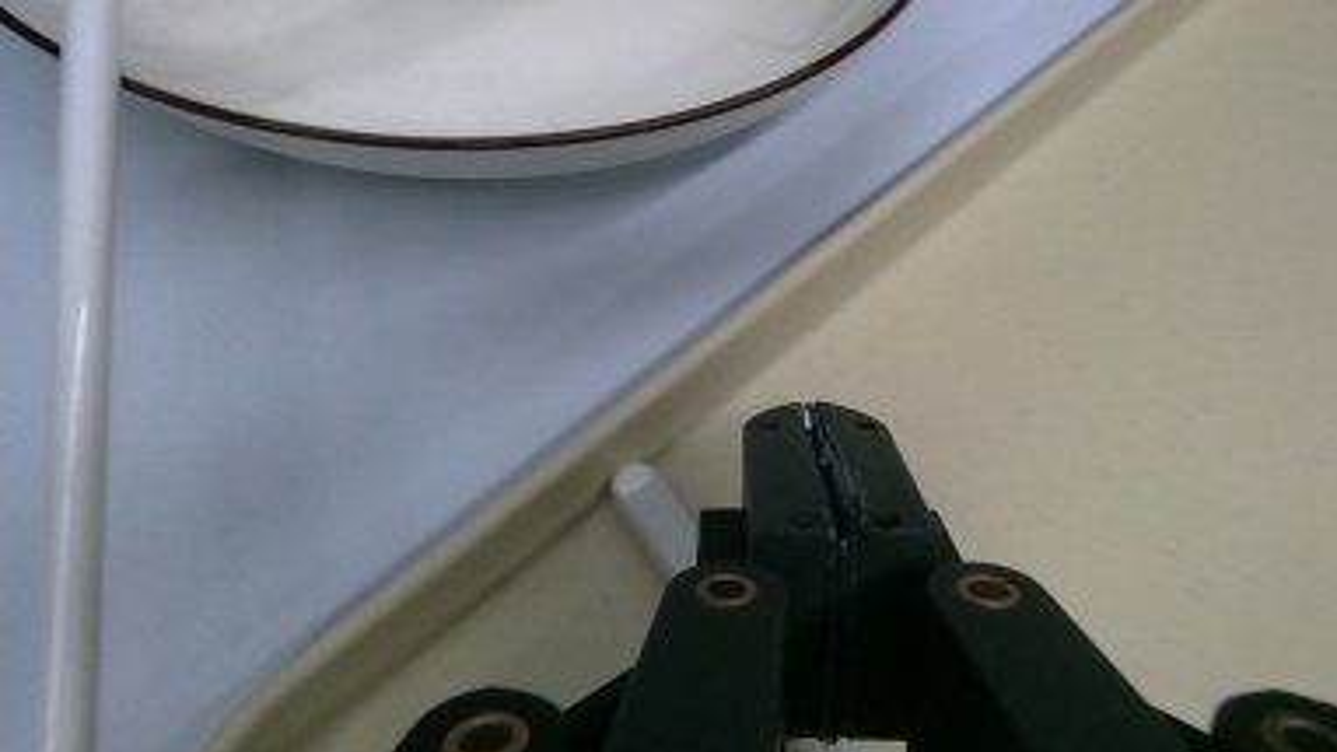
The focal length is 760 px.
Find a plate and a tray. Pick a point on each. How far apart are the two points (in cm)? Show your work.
Plate: at (449, 89), depth ≈ 13.7 cm
Tray: at (1177, 403), depth ≈ 14.0 cm
Difference in the image plane ≈ 14.5 cm
Depth difference = 14.0 - 13.7 = 0.3 cm
Straight-line distance = √(difference in the image plane² + depth difference²) = √(14.5² + 0.3²) = 14.5 cm
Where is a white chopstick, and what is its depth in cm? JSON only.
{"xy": [89, 40], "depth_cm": 9.5}
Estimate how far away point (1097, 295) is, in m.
0.147
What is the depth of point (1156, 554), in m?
0.128
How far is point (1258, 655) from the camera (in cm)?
12.4
